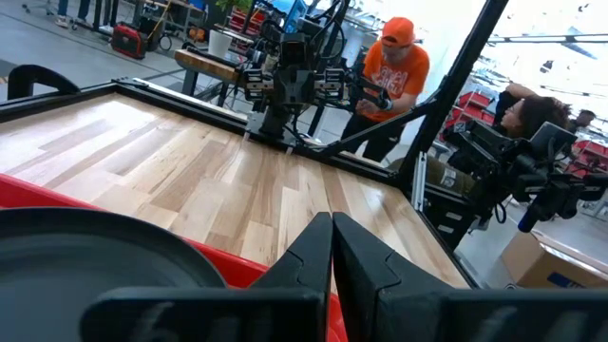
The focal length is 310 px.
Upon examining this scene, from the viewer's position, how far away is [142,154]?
1.620 ft

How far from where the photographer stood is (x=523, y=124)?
204.4 cm

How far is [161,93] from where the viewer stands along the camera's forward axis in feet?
2.487

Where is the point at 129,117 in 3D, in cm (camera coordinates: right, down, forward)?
(-35.2, -11.2, 60.9)

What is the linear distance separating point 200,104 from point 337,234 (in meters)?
0.783

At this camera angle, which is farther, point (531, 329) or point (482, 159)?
point (482, 159)

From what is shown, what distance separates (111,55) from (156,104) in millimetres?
4745

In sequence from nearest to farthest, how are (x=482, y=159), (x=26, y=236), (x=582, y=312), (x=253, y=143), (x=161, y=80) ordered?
(x=582, y=312) < (x=26, y=236) < (x=253, y=143) < (x=482, y=159) < (x=161, y=80)

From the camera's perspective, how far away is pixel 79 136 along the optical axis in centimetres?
47.4

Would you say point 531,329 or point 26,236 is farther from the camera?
point 26,236

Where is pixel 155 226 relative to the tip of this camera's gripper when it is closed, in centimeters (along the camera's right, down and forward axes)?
(-15.5, 3.2, 18.5)

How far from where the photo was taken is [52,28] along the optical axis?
4592 millimetres

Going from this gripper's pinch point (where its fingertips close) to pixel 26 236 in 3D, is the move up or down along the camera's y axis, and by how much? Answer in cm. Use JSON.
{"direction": "down", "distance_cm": 3.3}

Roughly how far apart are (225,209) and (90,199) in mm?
161

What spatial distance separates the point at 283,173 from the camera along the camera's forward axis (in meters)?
0.634

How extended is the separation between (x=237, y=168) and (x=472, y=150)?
0.629 m

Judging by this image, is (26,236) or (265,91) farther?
(265,91)

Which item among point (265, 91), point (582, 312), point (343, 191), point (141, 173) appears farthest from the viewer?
point (343, 191)

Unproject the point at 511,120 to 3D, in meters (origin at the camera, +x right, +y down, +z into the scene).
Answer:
(1.434, -0.373, 2.126)

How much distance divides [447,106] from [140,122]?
2.216 feet

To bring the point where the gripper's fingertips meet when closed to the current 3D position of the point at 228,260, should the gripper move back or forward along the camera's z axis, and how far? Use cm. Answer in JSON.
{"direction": "forward", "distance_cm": 20.5}

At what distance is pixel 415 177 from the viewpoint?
752mm

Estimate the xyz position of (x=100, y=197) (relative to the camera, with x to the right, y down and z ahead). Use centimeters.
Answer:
(-24.5, 2.8, 36.3)

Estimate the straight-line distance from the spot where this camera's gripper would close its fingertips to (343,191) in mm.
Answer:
554

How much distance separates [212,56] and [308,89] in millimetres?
1492

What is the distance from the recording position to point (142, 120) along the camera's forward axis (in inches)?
24.32

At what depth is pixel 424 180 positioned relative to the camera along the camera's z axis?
74.9 cm
